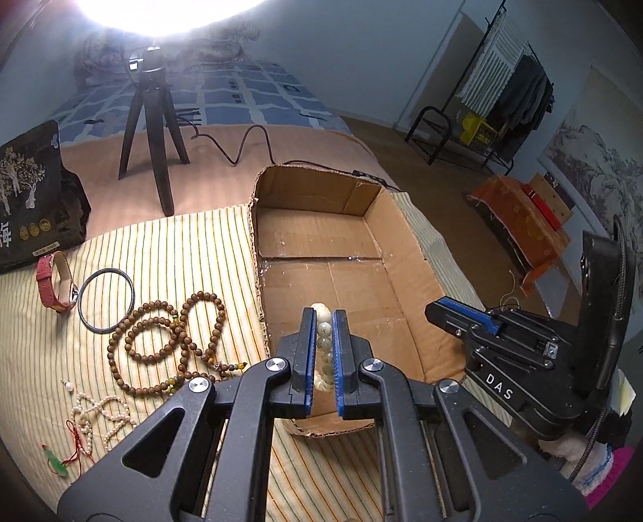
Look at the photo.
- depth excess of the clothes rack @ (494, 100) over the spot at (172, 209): 108 cm.
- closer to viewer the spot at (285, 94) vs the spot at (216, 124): The spot at (216, 124).
